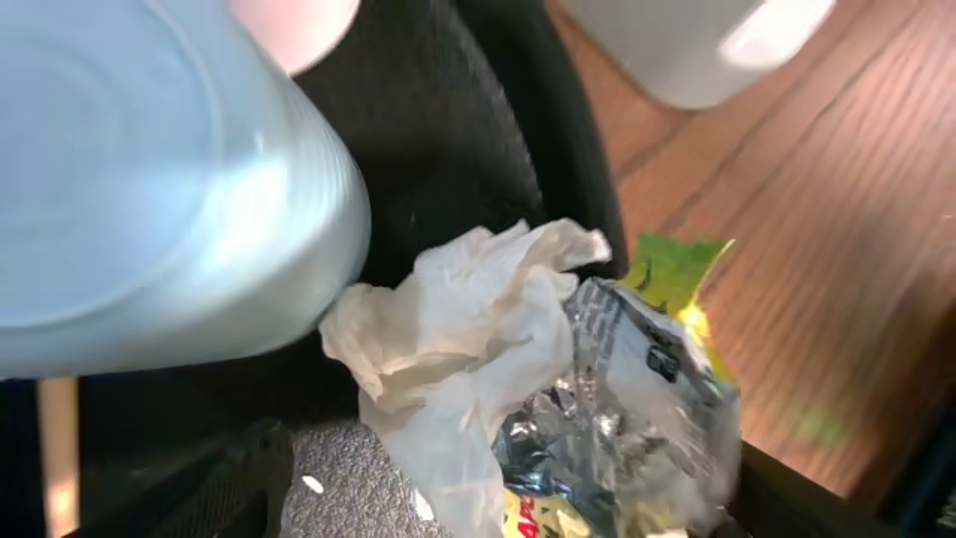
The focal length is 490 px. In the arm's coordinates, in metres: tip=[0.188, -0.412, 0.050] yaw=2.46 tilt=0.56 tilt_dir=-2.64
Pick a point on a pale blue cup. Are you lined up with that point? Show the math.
Pale blue cup: pixel (150, 195)
Spot straight below the gripper: (458, 418)
Gap right in the image: about -0.048 m
Gap up in the image: about 0.041 m
Image right, in the arm's axes = (cos(yaw), sin(yaw)) = (cos(2.46), sin(2.46)) = (-0.777, 0.630)
Image up, in the arm's axes = (-sin(yaw), cos(yaw)) = (-0.630, -0.777)
Move = gap right * image right + gap up * image up = -0.048 * (-0.777, 0.630) + 0.041 * (-0.630, -0.777) = (0.011, -0.062) m
Goal = tip + move = (0.188, -0.412) + (0.011, -0.062) = (0.199, -0.474) m
Length of the move = sqrt(0.011^2 + (-0.062)^2) = 0.063 m
Lined up (within 0.02 m)? 0.063 >= 0.02, so no
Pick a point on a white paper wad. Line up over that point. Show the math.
White paper wad: pixel (447, 359)
Spot straight below the gripper: (458, 418)
Gap right in the image: about -0.003 m
Gap up in the image: about 0.013 m
Image right, in the arm's axes = (cos(yaw), sin(yaw)) = (cos(2.46), sin(2.46)) = (-0.777, 0.630)
Image up, in the arm's axes = (-sin(yaw), cos(yaw)) = (-0.630, -0.777)
Move = gap right * image right + gap up * image up = -0.003 * (-0.777, 0.630) + 0.013 * (-0.630, -0.777) = (-0.006, -0.012) m
Goal = tip + move = (0.188, -0.412) + (-0.006, -0.012) = (0.182, -0.424) m
Length of the move = sqrt((-0.006)^2 + (-0.012)^2) = 0.013 m
Lined up before moving (within 0.02 m)? 0.013 < 0.02, so yes
